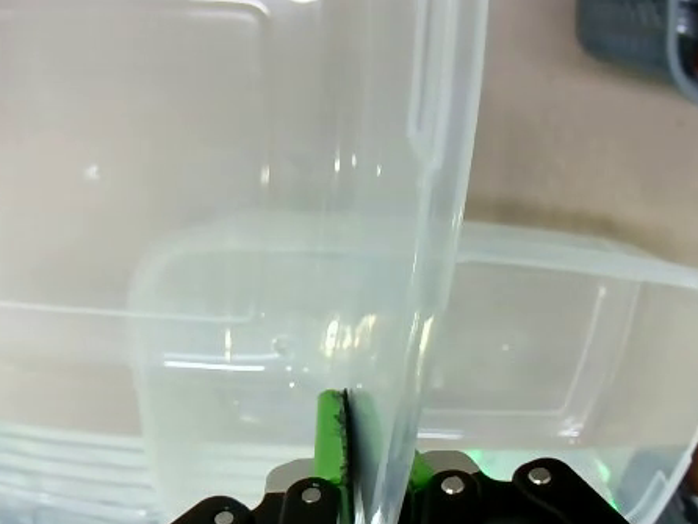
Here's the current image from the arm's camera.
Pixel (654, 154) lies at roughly 32.3 cm from the camera.
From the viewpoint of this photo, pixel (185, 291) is 33.1 cm away.
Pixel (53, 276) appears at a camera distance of 32.7 cm.
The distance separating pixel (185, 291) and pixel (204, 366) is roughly 5.2 cm.
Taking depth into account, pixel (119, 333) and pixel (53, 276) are 5.7 cm apart.
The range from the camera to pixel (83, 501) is 38.5 cm.
